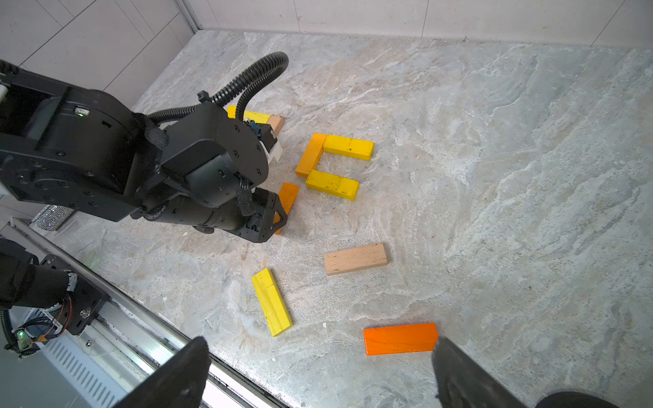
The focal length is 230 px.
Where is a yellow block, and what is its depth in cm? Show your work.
Position in the image: (273, 306)
Endpoints: (259, 272), (282, 330)
Size in the image = sqrt((282 - 259)**2 + (330 - 272)**2) = 62 px
Actual size ~ 8.6 cm
Depth = focal length * actual size / size in the image = 230 * 8.6 / 62 = 31.9 cm
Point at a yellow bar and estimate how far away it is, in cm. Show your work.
Position in the image: (352, 148)
Endpoints: (324, 142), (372, 151)
Size in the image = sqrt((372 - 324)**2 + (151 - 142)**2) = 49 px
Actual size ~ 9.2 cm
Depth = focal length * actual size / size in the image = 230 * 9.2 / 49 = 43.2 cm
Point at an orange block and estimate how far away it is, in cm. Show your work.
Position in the image: (411, 337)
Endpoints: (364, 342), (437, 336)
Size in the image = sqrt((437 - 364)**2 + (342 - 336)**2) = 73 px
Actual size ~ 8.9 cm
Depth = focal length * actual size / size in the image = 230 * 8.9 / 73 = 28.0 cm
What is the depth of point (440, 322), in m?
0.294
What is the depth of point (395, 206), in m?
0.367
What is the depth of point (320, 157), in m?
0.432
